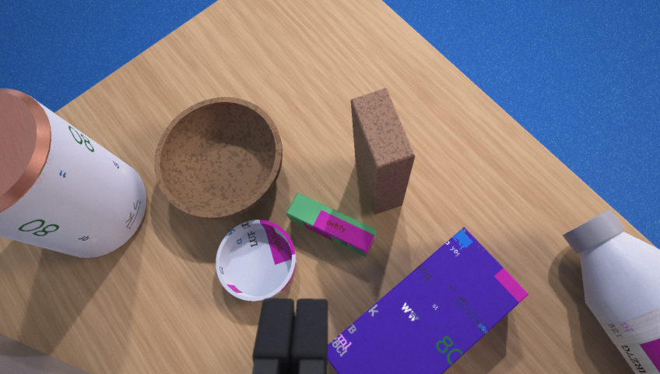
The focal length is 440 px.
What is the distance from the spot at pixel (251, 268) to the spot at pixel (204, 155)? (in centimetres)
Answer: 9.3 centimeters.
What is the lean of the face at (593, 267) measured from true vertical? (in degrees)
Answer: 20 deg.
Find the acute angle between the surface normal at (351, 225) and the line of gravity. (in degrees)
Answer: 0 deg.
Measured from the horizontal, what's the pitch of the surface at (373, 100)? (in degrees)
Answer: 0 deg.
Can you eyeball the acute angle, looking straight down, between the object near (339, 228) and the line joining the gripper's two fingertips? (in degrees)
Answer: 26 deg.
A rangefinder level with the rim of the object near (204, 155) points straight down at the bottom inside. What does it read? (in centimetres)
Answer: 2.7 centimeters.
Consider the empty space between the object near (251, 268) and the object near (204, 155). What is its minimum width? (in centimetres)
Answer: 0.6 centimeters.
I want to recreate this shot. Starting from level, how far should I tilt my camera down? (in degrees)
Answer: 71 deg.
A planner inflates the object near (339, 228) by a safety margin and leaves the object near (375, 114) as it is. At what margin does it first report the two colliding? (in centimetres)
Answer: 1.3 centimeters.
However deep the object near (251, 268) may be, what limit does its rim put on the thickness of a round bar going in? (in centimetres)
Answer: 4.8 centimeters.
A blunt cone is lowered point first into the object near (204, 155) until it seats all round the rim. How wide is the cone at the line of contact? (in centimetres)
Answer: 8.0 centimeters.
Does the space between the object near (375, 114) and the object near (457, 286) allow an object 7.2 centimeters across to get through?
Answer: No.
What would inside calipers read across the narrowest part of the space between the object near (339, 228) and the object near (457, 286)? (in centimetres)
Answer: 2.8 centimeters.
